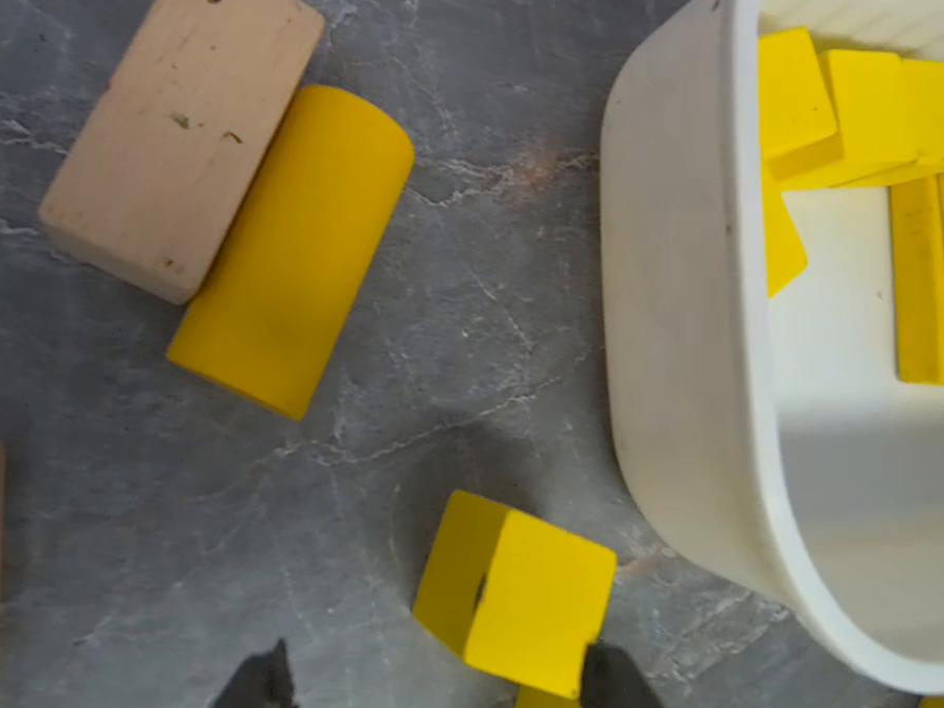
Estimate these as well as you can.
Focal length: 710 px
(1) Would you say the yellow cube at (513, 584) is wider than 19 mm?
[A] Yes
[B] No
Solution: A
